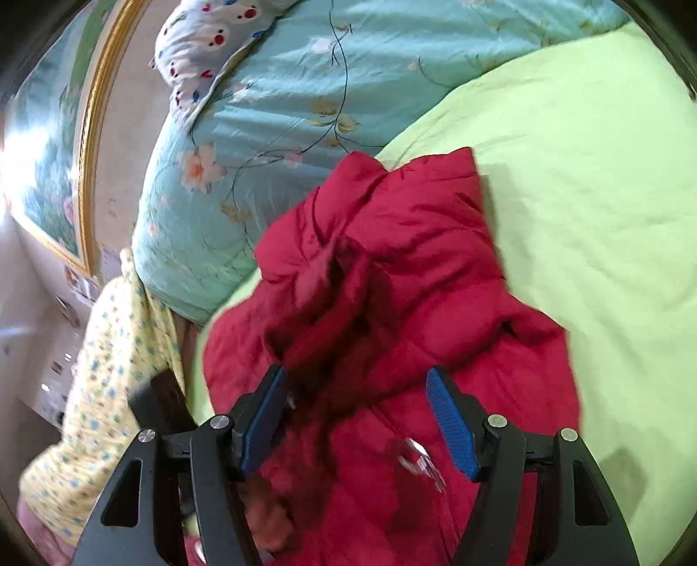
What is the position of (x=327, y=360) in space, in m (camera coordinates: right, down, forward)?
(-0.021, 0.050, 0.210)

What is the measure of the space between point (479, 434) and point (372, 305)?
5.98 inches

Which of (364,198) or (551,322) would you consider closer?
(551,322)

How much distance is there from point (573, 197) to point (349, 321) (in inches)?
8.23

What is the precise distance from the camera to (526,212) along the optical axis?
18.4cm

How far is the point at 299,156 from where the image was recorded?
1.264 ft

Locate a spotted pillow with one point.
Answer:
(201, 47)

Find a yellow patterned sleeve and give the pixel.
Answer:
(104, 379)

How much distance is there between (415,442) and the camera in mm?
162

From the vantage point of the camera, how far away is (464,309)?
168 millimetres

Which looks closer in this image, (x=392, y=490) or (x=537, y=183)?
(x=392, y=490)

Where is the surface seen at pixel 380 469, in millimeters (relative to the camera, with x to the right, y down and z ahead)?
(20, 130, 173)

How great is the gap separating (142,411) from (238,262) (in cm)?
48.1

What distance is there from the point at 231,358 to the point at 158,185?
1.371 feet

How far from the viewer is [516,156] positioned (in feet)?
0.65

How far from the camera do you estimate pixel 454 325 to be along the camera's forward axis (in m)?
0.17

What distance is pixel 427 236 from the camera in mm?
188

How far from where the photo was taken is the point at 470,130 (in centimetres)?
25.3

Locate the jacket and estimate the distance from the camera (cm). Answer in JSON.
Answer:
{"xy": [414, 270], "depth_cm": 20.1}

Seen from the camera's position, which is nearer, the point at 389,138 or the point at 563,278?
the point at 563,278
